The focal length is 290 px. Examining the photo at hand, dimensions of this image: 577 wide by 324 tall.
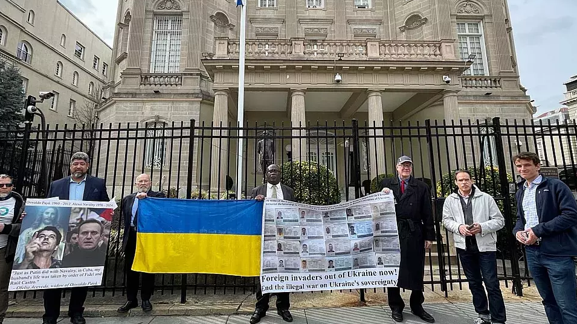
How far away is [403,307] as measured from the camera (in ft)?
13.0

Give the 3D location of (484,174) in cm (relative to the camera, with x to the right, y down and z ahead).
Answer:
(329, 20, 489)

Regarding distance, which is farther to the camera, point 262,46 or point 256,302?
point 262,46

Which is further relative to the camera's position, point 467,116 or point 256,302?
point 467,116

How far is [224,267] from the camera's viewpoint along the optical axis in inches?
168

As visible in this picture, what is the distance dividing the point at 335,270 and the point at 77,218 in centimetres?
369

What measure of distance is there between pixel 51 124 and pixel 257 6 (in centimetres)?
2065

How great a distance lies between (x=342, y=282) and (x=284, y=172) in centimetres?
593

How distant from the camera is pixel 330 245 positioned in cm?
420

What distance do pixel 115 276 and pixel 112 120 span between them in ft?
49.1

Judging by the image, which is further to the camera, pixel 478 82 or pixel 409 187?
pixel 478 82

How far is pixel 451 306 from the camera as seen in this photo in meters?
4.46

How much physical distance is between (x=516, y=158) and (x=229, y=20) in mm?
20022

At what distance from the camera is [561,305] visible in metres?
3.02

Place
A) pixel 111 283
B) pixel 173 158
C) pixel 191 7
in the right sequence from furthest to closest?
1. pixel 191 7
2. pixel 173 158
3. pixel 111 283

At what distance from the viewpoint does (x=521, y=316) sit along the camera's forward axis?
4.12 meters

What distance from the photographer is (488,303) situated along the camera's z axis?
379 centimetres

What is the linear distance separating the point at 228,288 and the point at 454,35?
20.7m

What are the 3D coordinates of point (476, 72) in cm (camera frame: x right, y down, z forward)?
(1203, -577, 1856)

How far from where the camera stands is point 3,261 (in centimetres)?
365

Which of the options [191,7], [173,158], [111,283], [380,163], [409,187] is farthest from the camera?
[191,7]

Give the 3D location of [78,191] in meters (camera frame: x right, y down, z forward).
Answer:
(-3.00, 0.42, 4.06)

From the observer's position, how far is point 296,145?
12.4 meters
